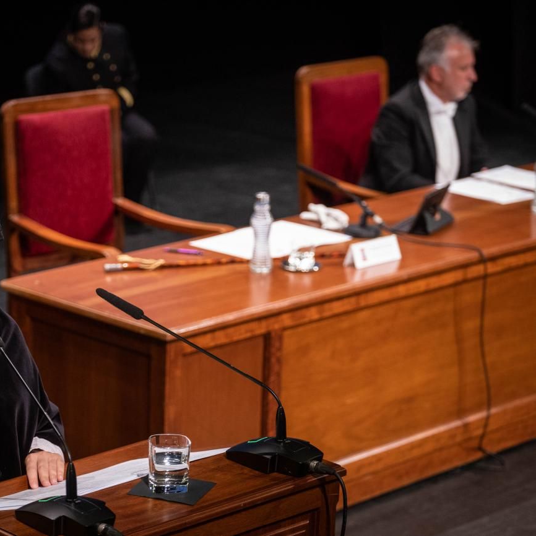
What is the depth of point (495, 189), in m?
9.047
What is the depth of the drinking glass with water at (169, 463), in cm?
399.0
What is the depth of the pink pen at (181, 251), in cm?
741.4
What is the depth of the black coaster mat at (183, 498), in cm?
392.8
